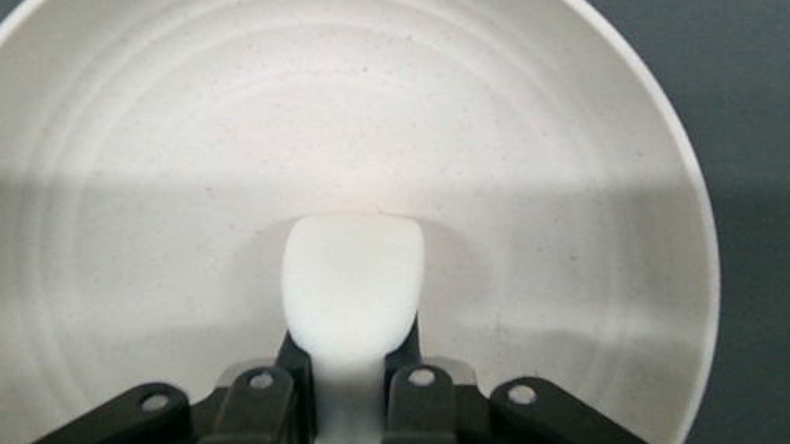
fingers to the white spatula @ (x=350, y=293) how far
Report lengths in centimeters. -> Right now, the white spatula @ (x=350, y=293) is 4.0 centimeters from the gripper tips.
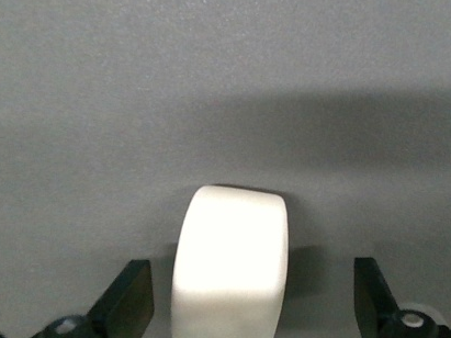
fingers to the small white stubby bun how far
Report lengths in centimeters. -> Right now, the small white stubby bun is 3.5 centimeters from the gripper tips.
